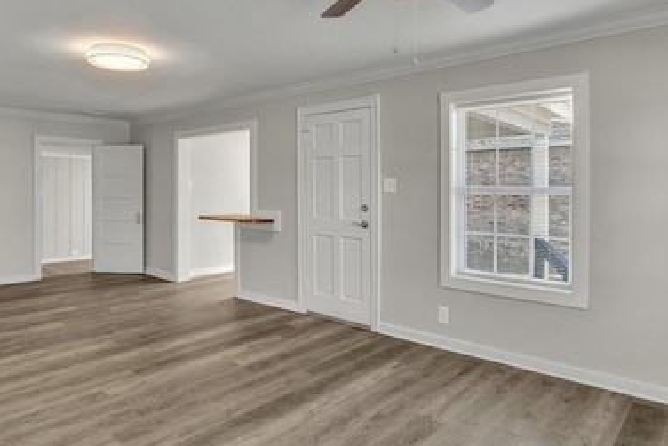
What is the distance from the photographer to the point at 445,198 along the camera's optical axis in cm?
392

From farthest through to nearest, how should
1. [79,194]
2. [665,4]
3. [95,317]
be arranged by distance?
[79,194] → [95,317] → [665,4]

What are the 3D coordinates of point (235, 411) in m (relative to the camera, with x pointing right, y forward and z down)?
(-0.58, 2.87, 1.09)

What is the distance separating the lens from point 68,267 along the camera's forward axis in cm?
787

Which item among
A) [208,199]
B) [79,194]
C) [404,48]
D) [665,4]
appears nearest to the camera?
[665,4]

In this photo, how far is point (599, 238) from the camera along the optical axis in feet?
10.7

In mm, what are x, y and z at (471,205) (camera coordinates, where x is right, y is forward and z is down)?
(1087, 3903, -154)

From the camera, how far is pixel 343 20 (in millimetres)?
3022

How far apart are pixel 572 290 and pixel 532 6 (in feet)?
6.10

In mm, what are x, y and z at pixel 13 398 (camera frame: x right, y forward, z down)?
(-1978, 2940, 1074)

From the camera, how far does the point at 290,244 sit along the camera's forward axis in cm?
518

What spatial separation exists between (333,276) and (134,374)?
2.05 metres

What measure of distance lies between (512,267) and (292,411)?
1953mm

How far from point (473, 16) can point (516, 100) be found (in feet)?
2.80

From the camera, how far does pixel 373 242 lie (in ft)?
14.5

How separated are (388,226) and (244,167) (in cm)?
405

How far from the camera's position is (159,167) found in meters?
6.90

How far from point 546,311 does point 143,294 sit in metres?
4.52

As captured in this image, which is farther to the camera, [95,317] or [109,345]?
[95,317]

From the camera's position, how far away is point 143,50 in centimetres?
354

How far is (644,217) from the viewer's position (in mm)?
3094

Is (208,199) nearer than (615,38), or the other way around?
(615,38)

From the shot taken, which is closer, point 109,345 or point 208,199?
point 109,345
